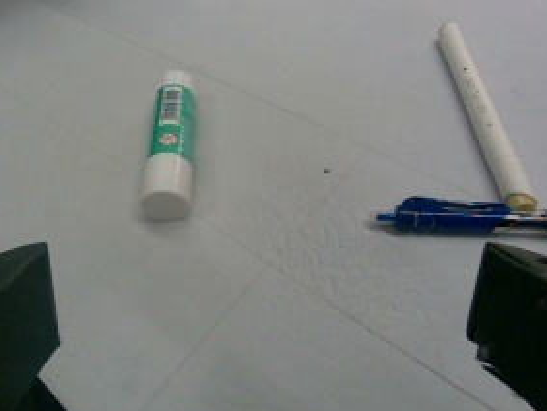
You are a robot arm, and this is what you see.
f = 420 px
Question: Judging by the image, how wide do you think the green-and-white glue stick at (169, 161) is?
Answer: 0.9 inches.

